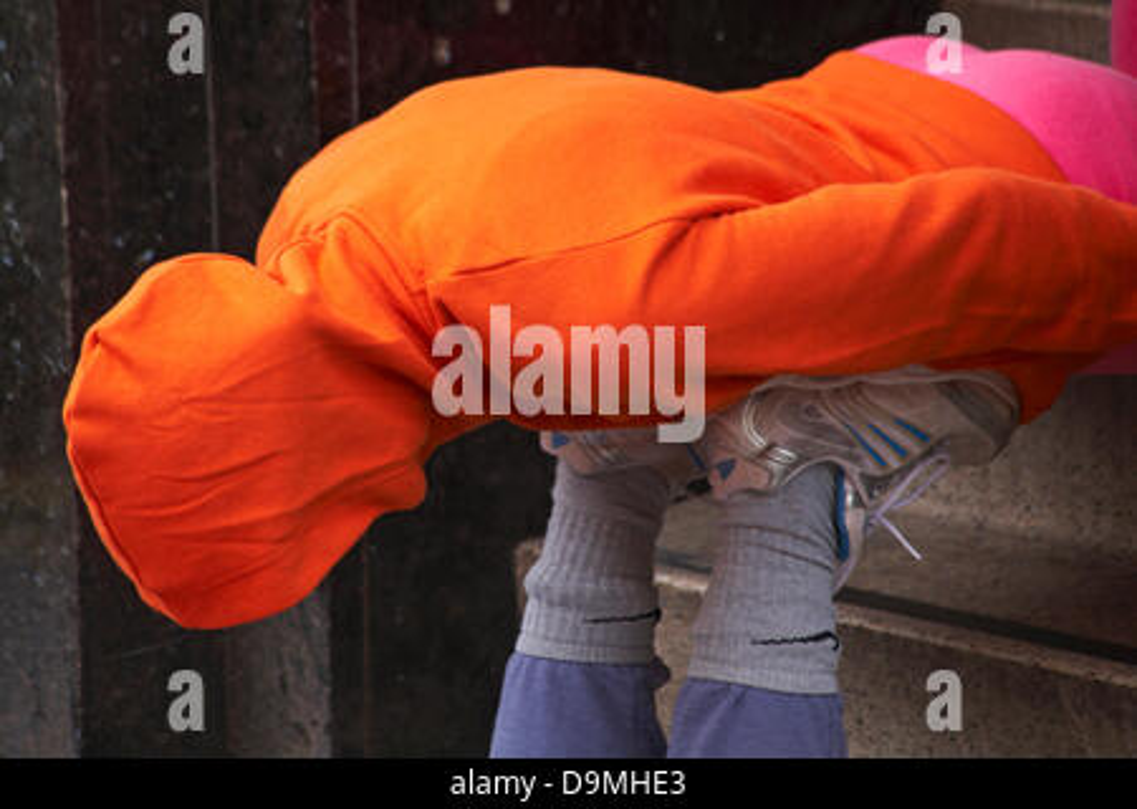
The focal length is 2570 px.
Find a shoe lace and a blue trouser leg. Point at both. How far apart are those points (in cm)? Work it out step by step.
Shoe lace: at (908, 494), depth ≈ 172.1 cm
Blue trouser leg: at (577, 711), depth ≈ 166.4 cm
Difference in the image plane ≈ 26.2 cm
Depth difference = 172.1 − 166.4 = 5.7 cm
Distance = √(difference in the image plane² + depth difference²) = √(26.2² + 5.7²) = 26.8 cm
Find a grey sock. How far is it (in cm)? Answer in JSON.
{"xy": [774, 590], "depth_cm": 159.0}
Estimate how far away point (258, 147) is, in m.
2.080
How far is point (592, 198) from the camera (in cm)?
150.7
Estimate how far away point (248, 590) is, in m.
1.532
